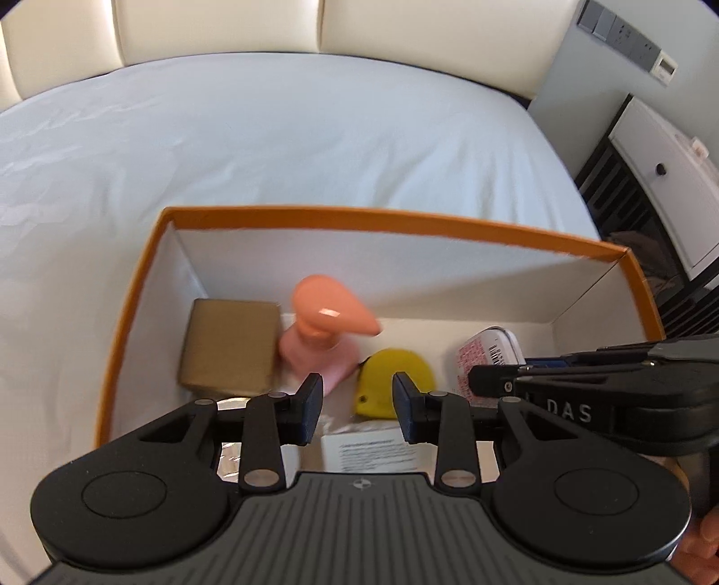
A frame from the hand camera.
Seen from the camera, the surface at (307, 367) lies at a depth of 20.1 centimeters.
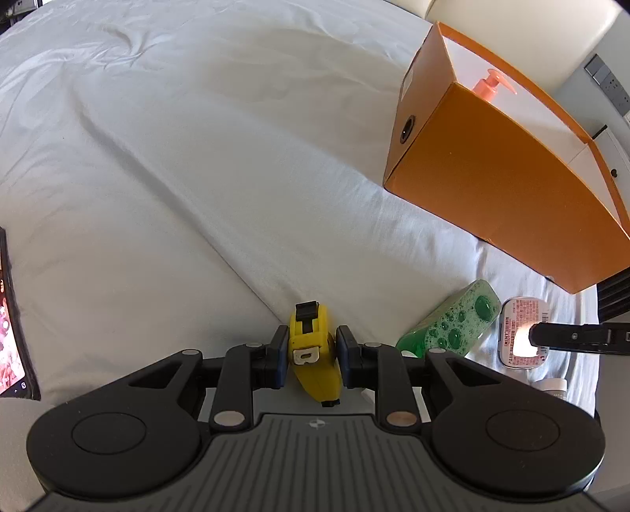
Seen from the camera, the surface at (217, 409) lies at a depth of 6.4 centimeters.
